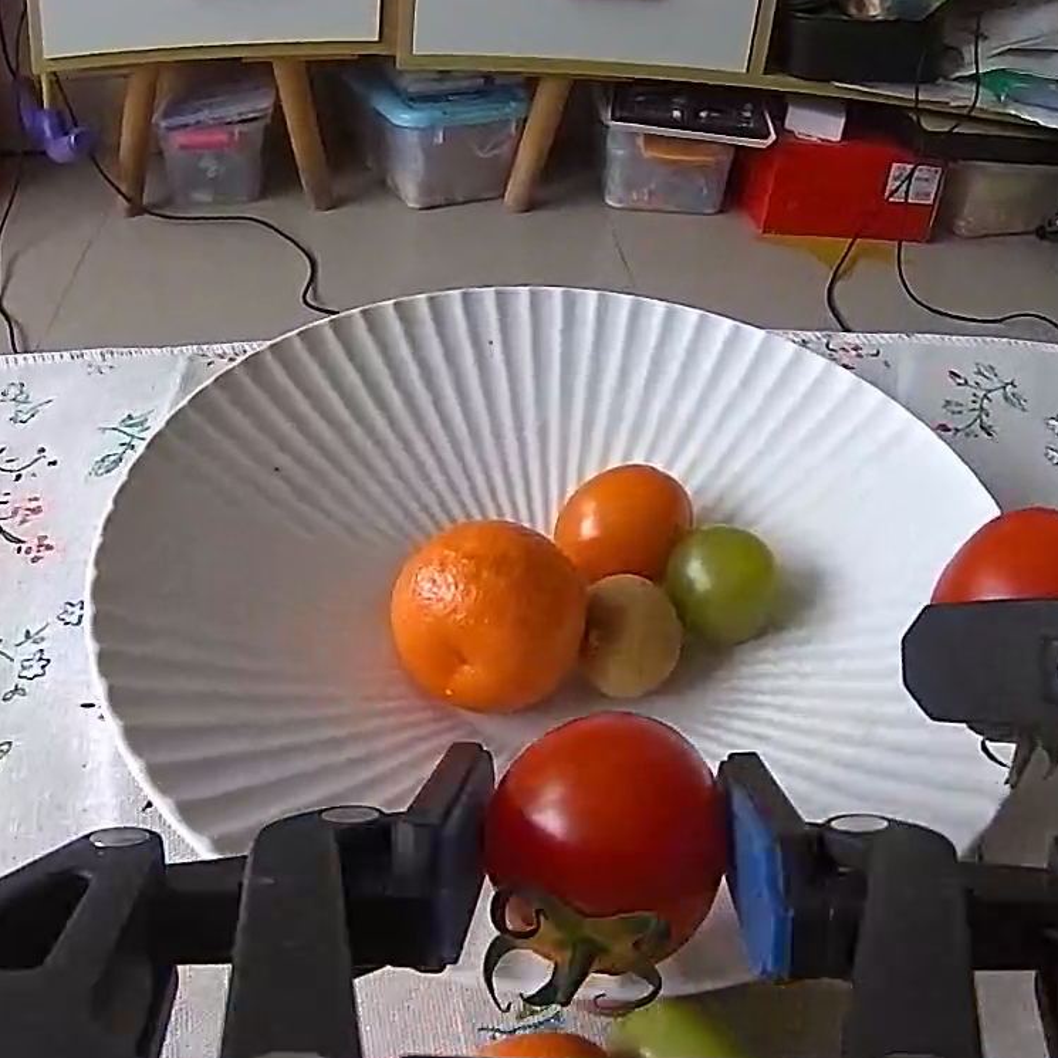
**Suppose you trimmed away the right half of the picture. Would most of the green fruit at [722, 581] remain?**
No.

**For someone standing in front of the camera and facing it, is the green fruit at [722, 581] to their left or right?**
Left.

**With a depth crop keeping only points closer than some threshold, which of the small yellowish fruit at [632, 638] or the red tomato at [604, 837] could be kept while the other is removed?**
The red tomato.

